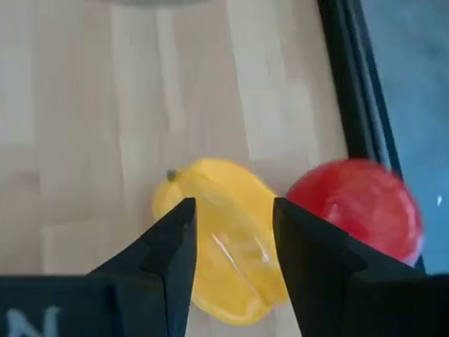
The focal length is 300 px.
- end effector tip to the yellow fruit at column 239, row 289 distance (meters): 0.06
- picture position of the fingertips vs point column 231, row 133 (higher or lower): lower
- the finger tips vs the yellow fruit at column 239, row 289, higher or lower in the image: higher
